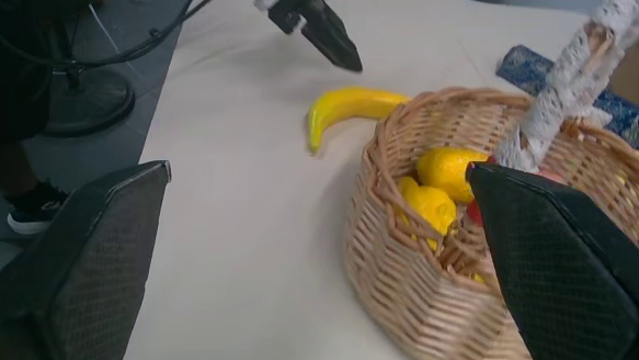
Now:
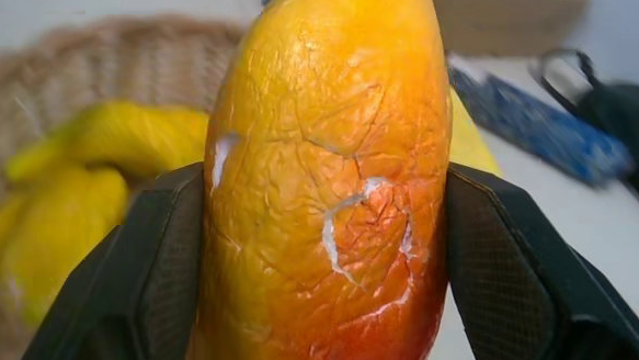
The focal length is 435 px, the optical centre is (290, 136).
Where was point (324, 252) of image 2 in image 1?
out of view
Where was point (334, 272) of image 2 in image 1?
out of view
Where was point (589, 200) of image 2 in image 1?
out of view
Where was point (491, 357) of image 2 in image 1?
on the gripper
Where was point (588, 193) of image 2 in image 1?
out of view
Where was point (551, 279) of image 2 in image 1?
on the gripper
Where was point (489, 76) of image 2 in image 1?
out of view
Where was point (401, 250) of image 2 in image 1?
out of view
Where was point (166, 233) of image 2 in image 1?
on the gripper
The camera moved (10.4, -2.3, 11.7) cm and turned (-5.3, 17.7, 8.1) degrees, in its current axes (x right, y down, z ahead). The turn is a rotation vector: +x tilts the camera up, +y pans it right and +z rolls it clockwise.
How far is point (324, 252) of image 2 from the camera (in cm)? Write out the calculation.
In image 1: out of view, so can't triangulate
Depth ≈ 7.4 cm
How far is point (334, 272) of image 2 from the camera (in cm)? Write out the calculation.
In image 1: out of view, so can't triangulate
Depth ≈ 7.4 cm
